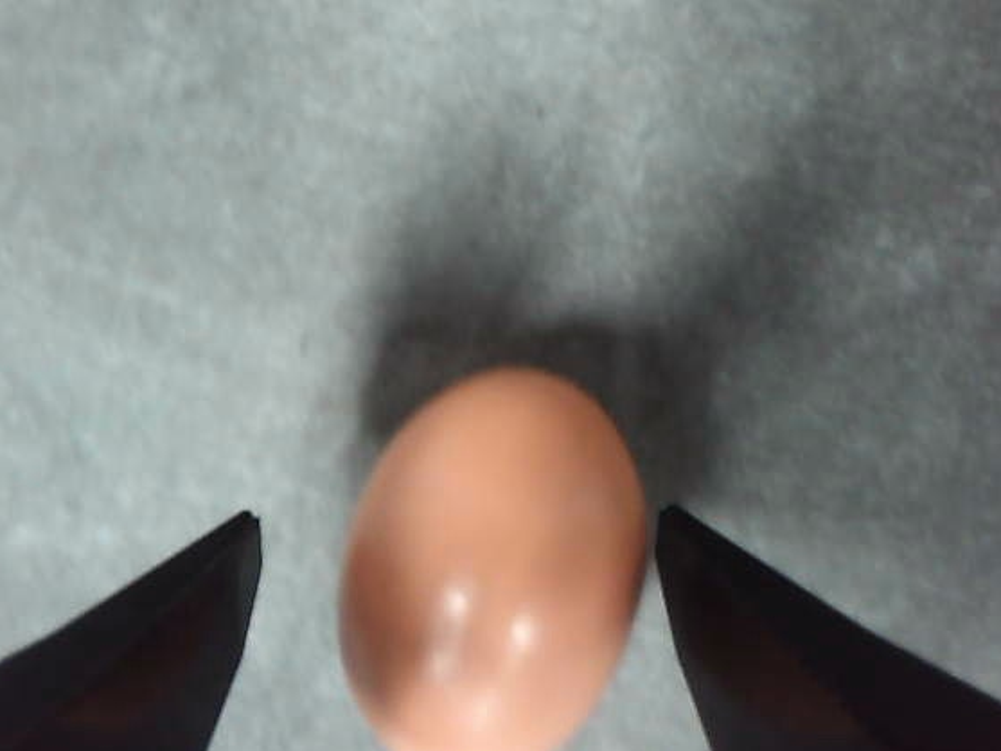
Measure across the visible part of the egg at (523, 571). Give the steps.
Physical size ≈ 4.2 cm
Endpoints: (344, 571), (644, 571)
Apparent size = 644 − 344 = 300 px
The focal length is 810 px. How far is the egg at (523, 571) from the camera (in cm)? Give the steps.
Depth = focal length × physical size / apparent size = 810 × 4.2 / 300 = 11.3 cm
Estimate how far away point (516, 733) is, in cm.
10.5
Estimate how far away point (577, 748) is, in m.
0.141
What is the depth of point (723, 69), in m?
0.129
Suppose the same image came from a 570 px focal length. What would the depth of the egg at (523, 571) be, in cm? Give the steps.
Depth = focal length × physical size / apparent size = 570 × 4.2 / 300 = 8.0 cm
